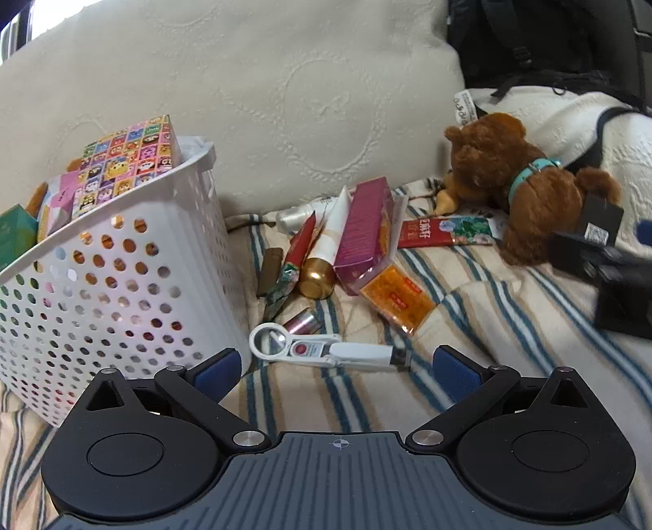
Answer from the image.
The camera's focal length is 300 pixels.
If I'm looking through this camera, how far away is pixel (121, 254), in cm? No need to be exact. 13 cm.
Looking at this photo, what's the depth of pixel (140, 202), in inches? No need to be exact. 5 in.
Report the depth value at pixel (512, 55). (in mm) 357 mm.
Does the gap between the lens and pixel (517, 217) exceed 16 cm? Yep.
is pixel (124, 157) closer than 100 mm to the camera Nope.
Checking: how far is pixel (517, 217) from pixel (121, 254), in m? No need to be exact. 0.34 m.
